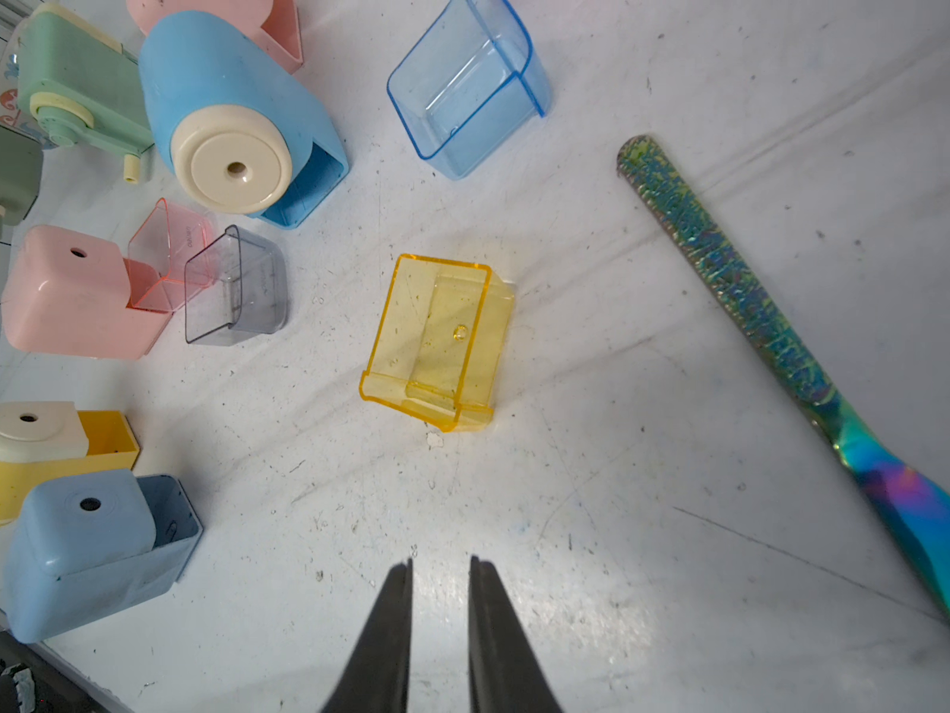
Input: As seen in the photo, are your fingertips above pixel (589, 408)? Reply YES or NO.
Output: NO.
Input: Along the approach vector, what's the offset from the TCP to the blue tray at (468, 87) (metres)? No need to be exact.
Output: Around 0.17 metres to go.
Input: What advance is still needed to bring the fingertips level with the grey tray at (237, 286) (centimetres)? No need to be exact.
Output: 16 centimetres or so.
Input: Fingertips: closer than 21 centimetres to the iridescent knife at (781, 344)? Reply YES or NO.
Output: YES.
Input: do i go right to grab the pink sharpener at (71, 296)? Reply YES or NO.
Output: NO.
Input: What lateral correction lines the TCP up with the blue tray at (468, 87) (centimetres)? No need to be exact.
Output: 1 centimetre to the right, more or less.
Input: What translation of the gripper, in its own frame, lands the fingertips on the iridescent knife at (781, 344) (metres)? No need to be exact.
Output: The gripper should go 0.11 metres right, 0.04 metres up and 0.05 metres forward.
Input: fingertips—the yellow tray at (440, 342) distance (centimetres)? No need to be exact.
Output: 11 centimetres from the fingertips.
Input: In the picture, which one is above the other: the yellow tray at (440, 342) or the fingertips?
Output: In the picture, the yellow tray at (440, 342) is above the fingertips.
